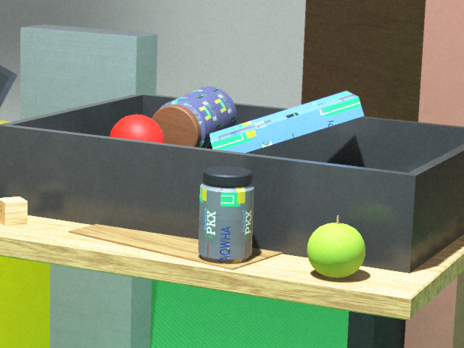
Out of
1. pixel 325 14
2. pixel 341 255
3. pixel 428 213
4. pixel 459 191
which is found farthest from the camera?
pixel 325 14

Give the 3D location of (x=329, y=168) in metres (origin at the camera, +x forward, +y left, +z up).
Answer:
(1.665, -0.119, 0.007)

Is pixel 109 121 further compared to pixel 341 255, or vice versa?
pixel 109 121

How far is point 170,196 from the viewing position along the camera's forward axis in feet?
5.801

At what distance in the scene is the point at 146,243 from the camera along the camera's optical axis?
1732 millimetres

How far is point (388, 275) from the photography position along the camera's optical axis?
1631 millimetres

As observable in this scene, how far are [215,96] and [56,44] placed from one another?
1.844 meters

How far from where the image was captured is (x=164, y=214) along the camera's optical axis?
5.828 ft

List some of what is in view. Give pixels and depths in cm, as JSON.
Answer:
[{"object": "book", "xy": [288, 123], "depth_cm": 185.2}]

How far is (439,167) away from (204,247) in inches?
12.35

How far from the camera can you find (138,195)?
1.789 meters

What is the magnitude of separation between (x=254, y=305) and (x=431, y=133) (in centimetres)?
271.7

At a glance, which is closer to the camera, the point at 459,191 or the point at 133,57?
the point at 459,191

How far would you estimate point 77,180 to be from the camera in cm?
182.6

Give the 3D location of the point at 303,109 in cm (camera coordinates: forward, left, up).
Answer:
(191.9, -10.1, 9.1)

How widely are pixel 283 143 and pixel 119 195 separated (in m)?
0.393

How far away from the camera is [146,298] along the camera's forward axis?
3.967 meters

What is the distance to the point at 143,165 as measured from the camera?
5.833 feet
